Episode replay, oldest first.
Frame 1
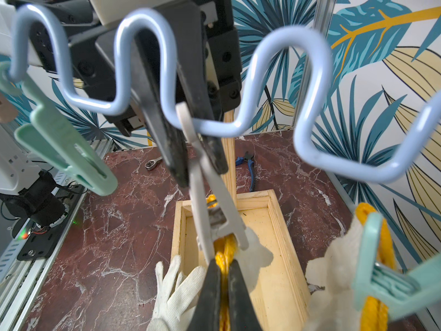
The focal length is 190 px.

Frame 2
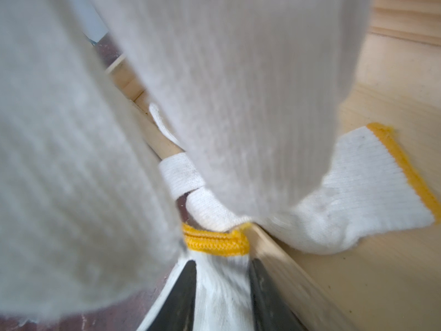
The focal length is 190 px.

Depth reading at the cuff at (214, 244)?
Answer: The camera sees the cuff at (214, 244) at a depth of 10.4cm.
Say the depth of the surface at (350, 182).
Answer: The surface at (350, 182) appears at a camera distance of 12.7cm.
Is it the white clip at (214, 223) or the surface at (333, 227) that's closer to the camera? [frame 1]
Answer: Comparing the white clip at (214, 223) and the surface at (333, 227), the smaller distance from the camera belongs to the white clip at (214, 223).
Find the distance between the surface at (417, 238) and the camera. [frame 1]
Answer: Seen from the camera, the surface at (417, 238) lies at a depth of 34.1cm.
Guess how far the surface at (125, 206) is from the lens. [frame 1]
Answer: Relative to the camera, the surface at (125, 206) sits at a depth of 51.4cm.
